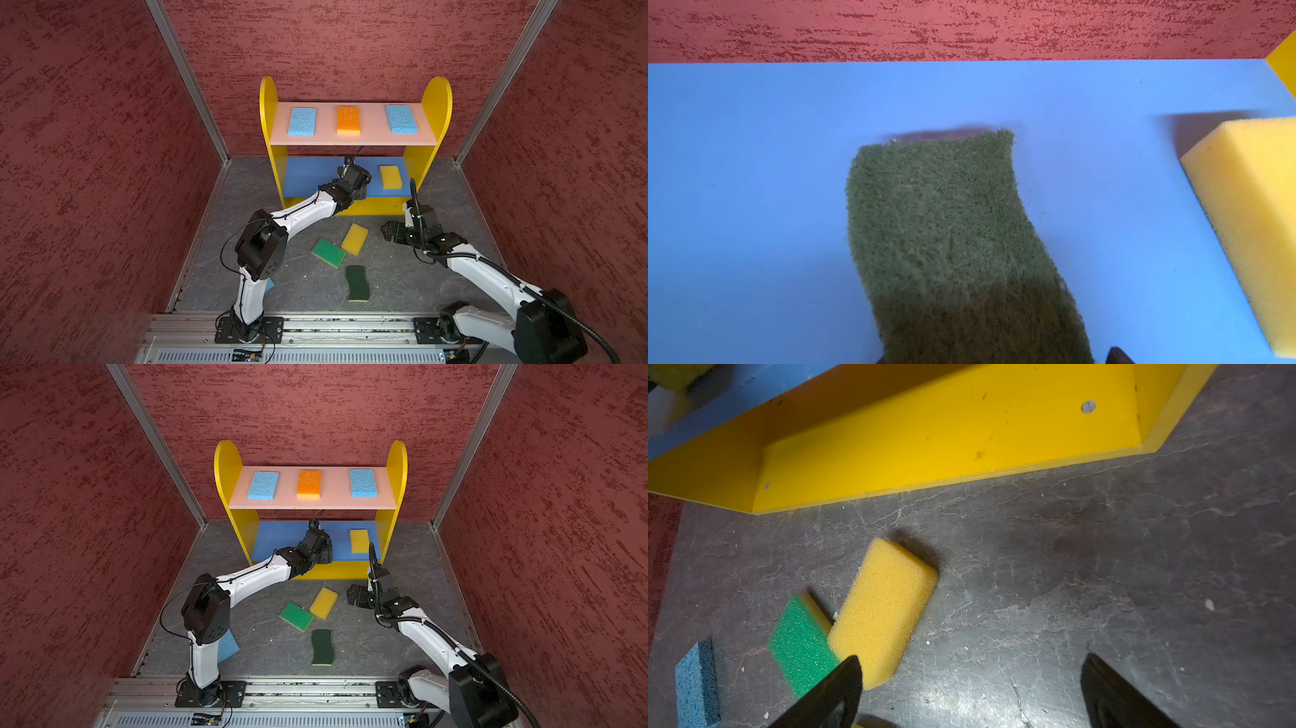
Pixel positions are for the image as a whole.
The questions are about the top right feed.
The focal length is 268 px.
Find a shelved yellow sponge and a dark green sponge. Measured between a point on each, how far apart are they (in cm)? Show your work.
Shelved yellow sponge: at (1292, 239), depth ≈ 10.9 cm
Dark green sponge: at (955, 243), depth ≈ 10.0 cm
Difference in the image plane ≈ 13.5 cm
Depth difference = 10.9 - 10.0 = 0.9 cm
Total distance = sqrt(difference in the image plane^2 + depth difference^2) = sqrt(13.5^2 + 0.9^2) = 13.5 cm
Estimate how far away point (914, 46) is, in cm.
33.0
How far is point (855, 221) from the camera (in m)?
0.10
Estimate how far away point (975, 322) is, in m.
0.09
